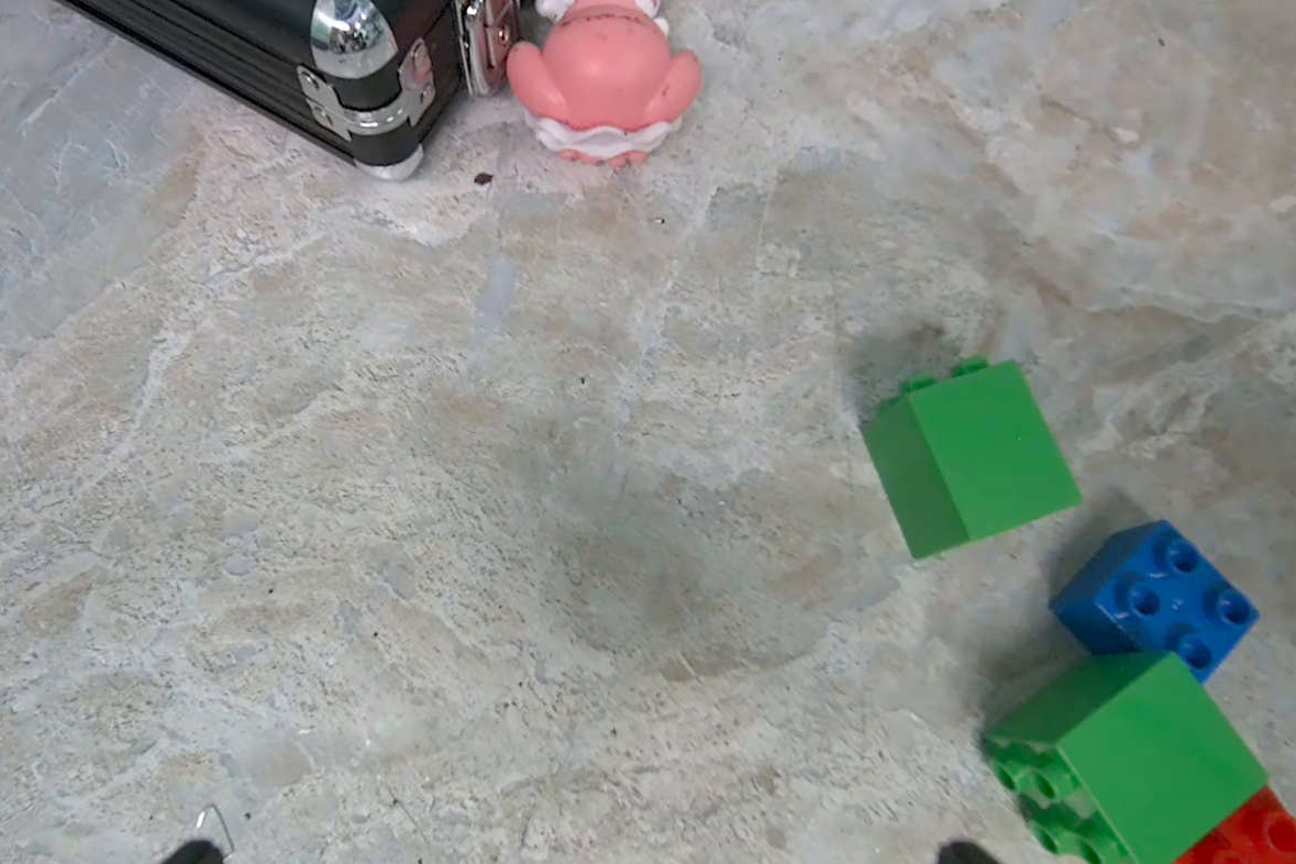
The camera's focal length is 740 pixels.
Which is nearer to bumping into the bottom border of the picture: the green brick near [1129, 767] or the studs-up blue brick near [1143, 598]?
the green brick
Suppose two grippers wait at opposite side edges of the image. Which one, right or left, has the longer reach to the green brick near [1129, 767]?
left
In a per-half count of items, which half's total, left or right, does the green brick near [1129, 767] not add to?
left
